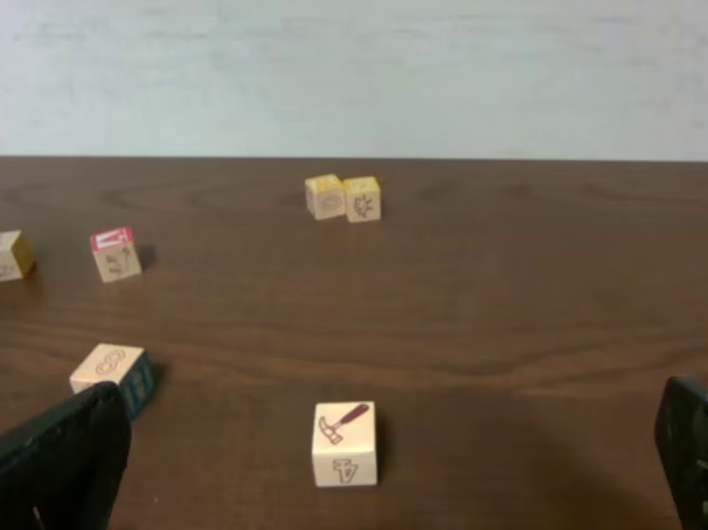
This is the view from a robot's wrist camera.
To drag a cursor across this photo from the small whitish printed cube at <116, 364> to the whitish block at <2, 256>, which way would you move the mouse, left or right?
Left
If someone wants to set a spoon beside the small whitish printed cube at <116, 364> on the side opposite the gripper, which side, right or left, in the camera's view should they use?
Left
